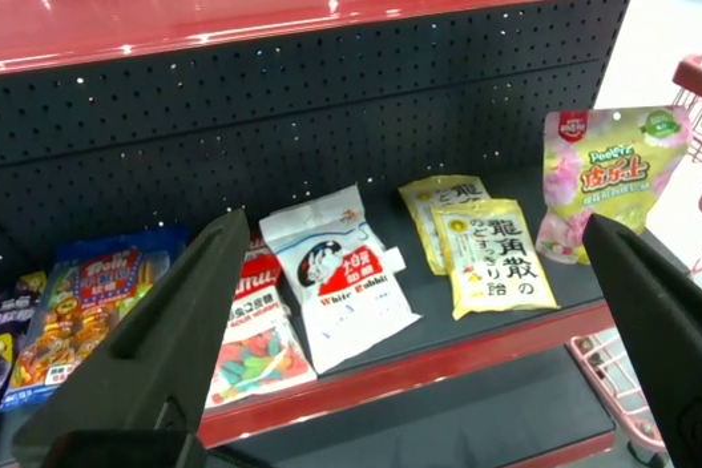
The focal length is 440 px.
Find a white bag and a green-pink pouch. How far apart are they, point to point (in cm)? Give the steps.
White bag: pixel (341, 273), depth ~ 54.5 cm
Green-pink pouch: pixel (613, 180), depth ~ 52.8 cm
Gap in the image plane ~ 35.4 cm
Depth gap = 54.5 - 52.8 = 1.7 cm
Straight-line distance = sqrt(gap in the image plane**2 + depth gap**2) = sqrt(35.4**2 + 1.7**2) = 35.4 cm
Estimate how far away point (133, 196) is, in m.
0.59
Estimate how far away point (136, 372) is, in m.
0.07
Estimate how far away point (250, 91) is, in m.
0.55
